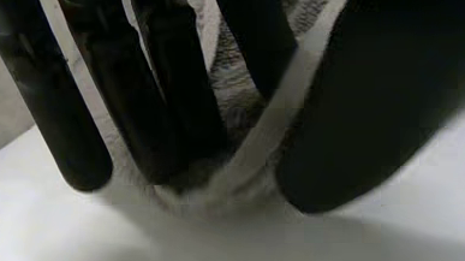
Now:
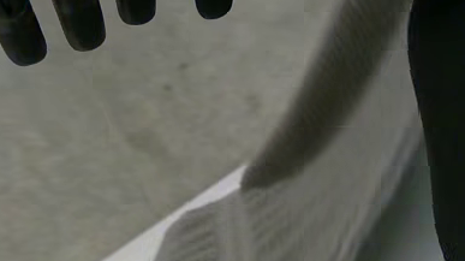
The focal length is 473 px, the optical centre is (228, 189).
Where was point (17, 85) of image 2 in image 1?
out of view
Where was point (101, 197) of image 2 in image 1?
out of view
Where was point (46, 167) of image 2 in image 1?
out of view
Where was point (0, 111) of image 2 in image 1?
out of view
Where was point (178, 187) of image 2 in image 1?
out of view
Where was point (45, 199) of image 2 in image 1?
out of view
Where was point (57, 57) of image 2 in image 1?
out of view
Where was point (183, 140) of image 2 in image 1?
out of view
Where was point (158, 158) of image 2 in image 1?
out of view
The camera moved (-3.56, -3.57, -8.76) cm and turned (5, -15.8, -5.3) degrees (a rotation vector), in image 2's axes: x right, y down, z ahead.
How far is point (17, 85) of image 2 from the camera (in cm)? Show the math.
Match in image 1: out of view, so can't triangulate
Depth ~ 57.1 cm
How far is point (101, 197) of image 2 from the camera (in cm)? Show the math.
Match in image 1: out of view, so can't triangulate
Depth ~ 61.8 cm
